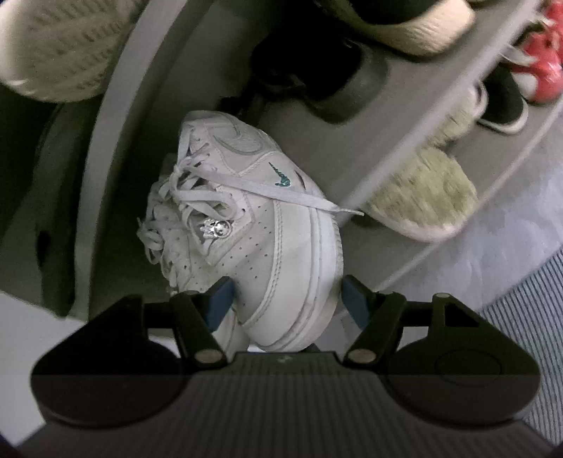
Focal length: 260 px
the point at x=406, y=364 camera depth - 52 mm
depth to the point at x=406, y=402 - 40 mm
the point at x=385, y=341 behind the point at x=416, y=423 (depth) - 30 mm
the point at x=181, y=408 depth from viewpoint - 40 mm
